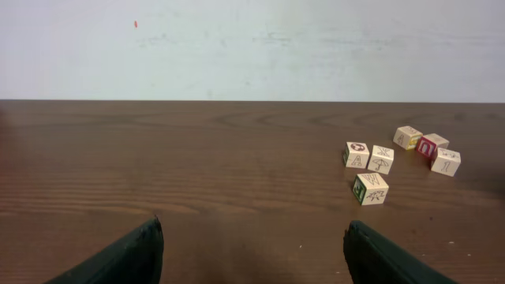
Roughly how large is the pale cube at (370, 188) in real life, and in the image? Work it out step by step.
Actual size ~ 4.3 cm
Opposite edges: (352, 190), (388, 187)
Apparent size = sqrt((388 - 352)**2 + (190 - 187)**2) = 36 px
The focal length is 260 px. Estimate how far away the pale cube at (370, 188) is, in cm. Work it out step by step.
Distance from the camera = focal length * actual size / apparent size = 260 * 4.3 / 36 = 31.1 cm
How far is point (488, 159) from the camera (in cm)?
42.5
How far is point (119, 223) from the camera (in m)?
0.29
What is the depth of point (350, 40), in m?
0.54
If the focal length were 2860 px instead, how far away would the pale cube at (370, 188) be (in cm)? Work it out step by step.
Distance from the camera = focal length * actual size / apparent size = 2860 * 4.3 / 36 = 341.6 cm
